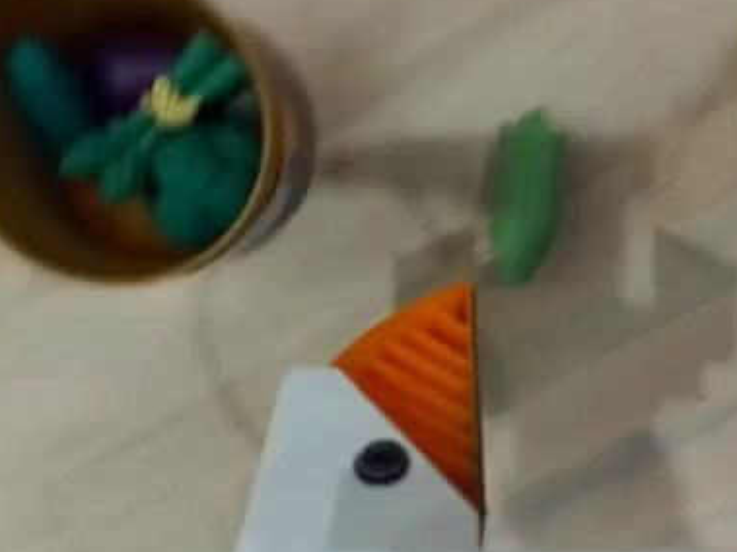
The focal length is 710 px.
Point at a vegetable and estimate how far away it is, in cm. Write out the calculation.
Position in the image: (524, 193)
Edges: (517, 283), (528, 111)
Apparent span = sqrt((528 - 517)^2 + (283 - 111)^2) = 172 px
Actual span ≈ 9.2 cm
Distance from the camera = focal length * actual span / apparent span = 710 * 9.2 / 172 = 38.0 cm
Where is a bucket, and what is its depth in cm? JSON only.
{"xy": [111, 121], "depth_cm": 35.9}
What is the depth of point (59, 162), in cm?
35.8
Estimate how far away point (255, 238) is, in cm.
39.0
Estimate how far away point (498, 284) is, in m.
0.397
